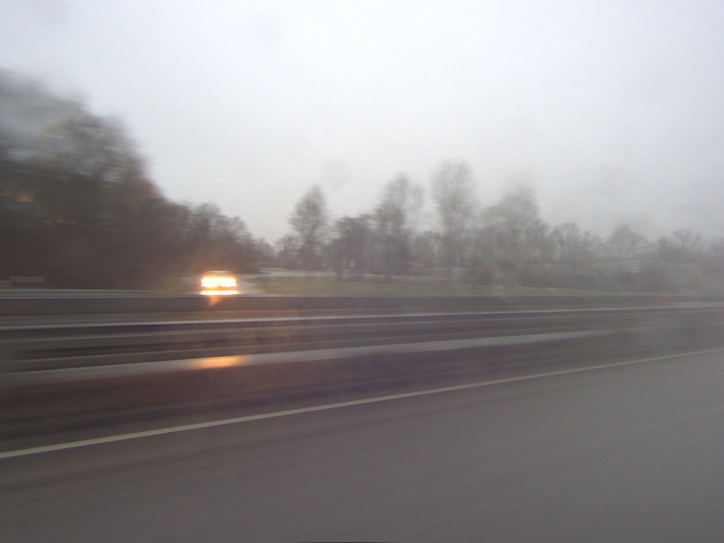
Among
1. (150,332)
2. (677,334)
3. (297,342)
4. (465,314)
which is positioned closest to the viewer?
(150,332)

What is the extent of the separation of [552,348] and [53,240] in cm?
2663

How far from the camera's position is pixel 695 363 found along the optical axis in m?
8.15

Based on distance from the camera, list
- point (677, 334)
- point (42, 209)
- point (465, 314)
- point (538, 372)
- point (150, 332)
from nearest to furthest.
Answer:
point (150, 332) → point (538, 372) → point (465, 314) → point (677, 334) → point (42, 209)

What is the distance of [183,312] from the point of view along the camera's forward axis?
225 inches

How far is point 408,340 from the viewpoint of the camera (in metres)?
7.06

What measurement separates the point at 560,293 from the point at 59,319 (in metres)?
8.92

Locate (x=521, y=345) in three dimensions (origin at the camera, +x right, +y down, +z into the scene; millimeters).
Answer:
(3394, 1524, 9599)

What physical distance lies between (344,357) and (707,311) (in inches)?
464

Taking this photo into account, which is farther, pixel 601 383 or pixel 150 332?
pixel 601 383

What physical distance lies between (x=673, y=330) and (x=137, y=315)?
12.4m

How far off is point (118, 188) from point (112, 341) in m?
34.2

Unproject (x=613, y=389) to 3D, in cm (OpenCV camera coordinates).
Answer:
(359, 162, 645)

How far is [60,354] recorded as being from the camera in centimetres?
464

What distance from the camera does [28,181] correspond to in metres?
25.9

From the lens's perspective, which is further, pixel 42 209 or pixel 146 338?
pixel 42 209

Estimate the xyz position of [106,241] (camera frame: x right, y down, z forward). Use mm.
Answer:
(-16831, -1880, 28796)

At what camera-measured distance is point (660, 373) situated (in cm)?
747

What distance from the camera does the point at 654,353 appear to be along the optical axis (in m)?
9.23

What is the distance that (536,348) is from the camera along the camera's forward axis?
28.3ft

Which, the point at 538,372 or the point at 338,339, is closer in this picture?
the point at 338,339

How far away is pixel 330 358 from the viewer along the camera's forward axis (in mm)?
6882

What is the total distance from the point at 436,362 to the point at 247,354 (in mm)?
3180
